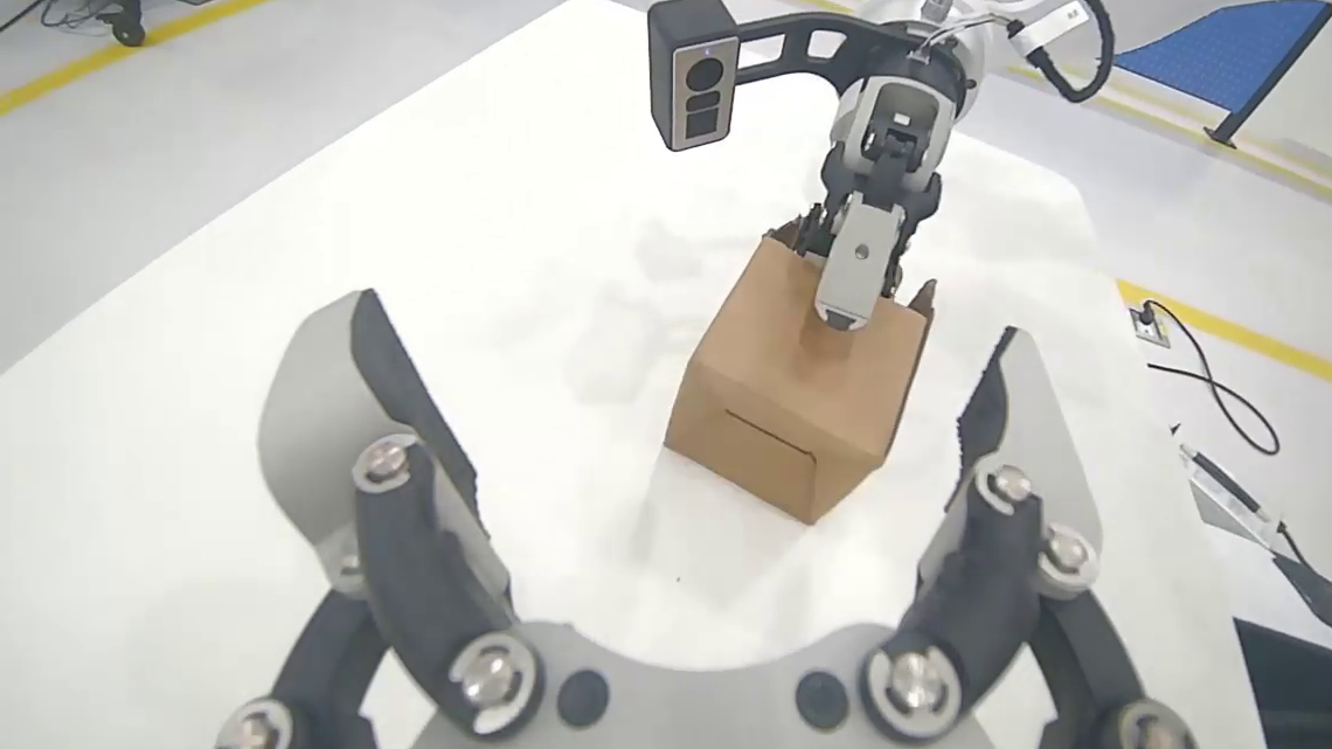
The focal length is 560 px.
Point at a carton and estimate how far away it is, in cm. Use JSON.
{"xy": [802, 380], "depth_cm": 22.0}
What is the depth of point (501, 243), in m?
0.336
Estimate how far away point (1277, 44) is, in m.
2.326
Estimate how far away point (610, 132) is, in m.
0.446
